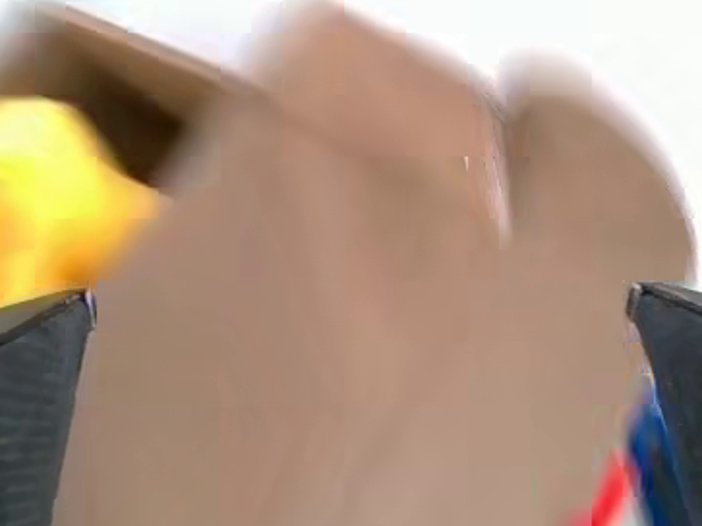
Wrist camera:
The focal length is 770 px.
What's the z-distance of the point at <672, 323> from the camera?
The distance between the lens and the point at <672, 323> is 9.5 centimetres.
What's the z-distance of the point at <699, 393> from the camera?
The distance between the lens and the point at <699, 393> is 8.9 centimetres.
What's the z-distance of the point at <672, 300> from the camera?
The distance between the lens and the point at <672, 300> is 9.4 centimetres.
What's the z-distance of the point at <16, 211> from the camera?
The distance between the lens and the point at <16, 211> is 21.2 centimetres.
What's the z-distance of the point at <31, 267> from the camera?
The distance between the lens and the point at <31, 267> is 21.0 centimetres.
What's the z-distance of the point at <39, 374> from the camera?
The distance between the lens and the point at <39, 374> is 8.4 centimetres.
